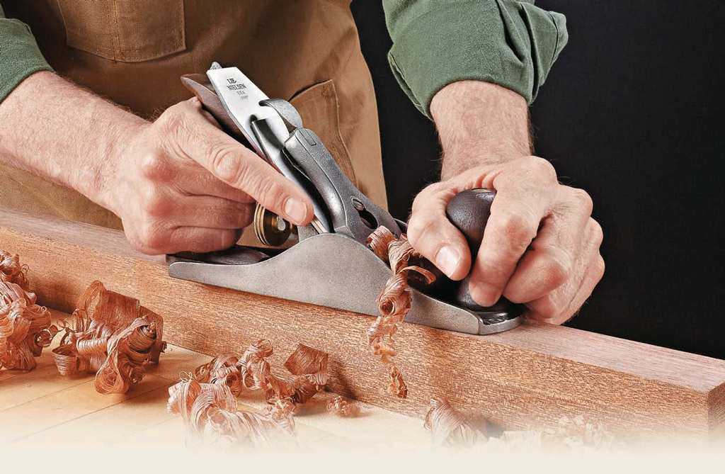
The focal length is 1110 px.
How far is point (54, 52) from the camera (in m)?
0.922
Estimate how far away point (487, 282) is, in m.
0.578
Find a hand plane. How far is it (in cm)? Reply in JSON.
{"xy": [332, 225], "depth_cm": 66.8}
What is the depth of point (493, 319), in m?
0.577
